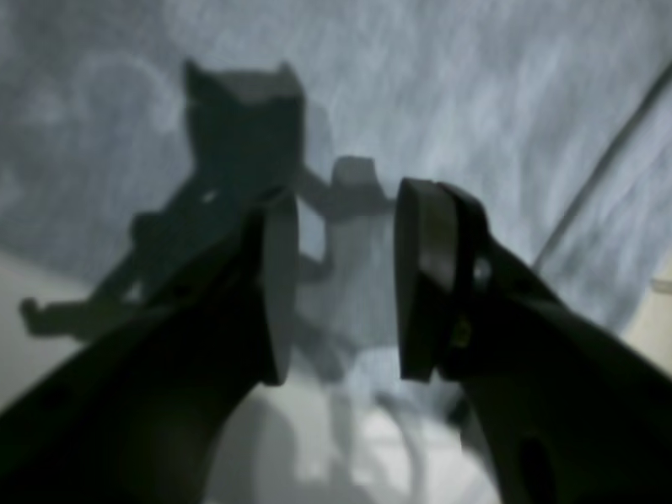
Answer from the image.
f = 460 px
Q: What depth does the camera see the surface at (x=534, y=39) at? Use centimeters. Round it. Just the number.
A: 17
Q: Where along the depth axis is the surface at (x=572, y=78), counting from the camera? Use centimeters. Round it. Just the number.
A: 18
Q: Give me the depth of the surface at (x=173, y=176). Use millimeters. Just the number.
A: 165
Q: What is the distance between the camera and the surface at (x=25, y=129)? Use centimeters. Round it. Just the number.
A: 15
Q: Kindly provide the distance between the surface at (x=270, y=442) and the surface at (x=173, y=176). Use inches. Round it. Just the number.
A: 5
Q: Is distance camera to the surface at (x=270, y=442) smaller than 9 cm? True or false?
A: false
